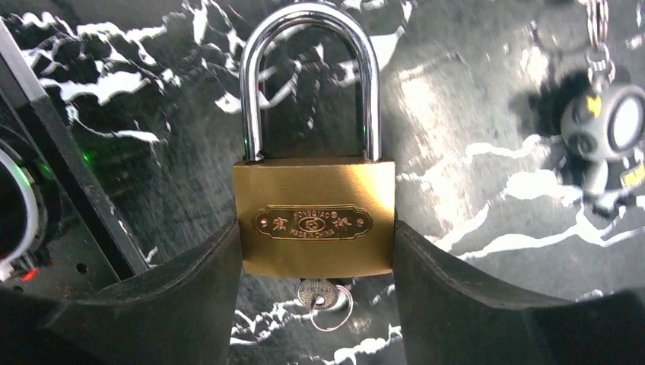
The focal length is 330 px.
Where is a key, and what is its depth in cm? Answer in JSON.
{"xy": [318, 293], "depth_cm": 16.4}
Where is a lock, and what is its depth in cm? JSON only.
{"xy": [312, 194], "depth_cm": 13.1}
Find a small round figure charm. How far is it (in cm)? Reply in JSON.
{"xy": [608, 128], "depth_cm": 11.2}
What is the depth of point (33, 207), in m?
0.143
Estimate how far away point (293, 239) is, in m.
0.135
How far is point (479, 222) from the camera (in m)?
0.149
